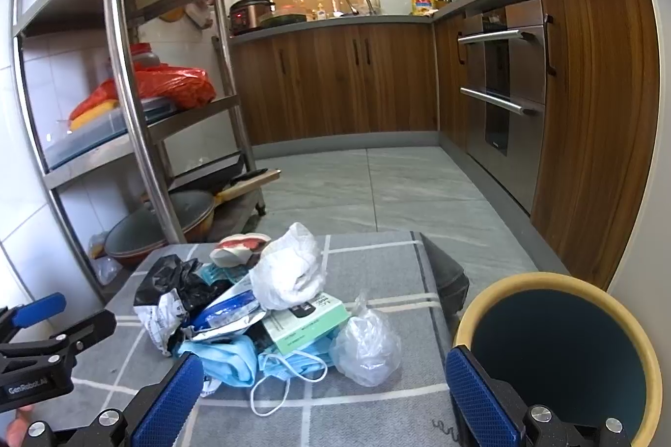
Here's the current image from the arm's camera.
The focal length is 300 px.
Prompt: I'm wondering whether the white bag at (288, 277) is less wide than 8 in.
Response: yes

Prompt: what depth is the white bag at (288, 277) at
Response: 11 in

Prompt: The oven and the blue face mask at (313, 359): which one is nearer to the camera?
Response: the blue face mask

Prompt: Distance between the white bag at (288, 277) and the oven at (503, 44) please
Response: 36 in

